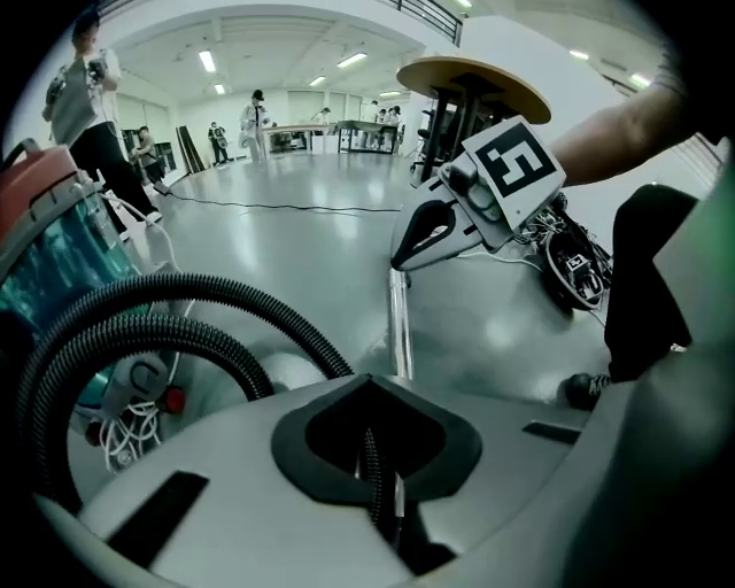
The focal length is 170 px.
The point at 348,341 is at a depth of 308 mm.
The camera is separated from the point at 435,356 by 300 mm.
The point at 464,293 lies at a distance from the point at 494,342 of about 147 mm.
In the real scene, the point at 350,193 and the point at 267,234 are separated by 549 mm, point to point.
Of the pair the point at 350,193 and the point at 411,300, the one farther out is the point at 350,193.
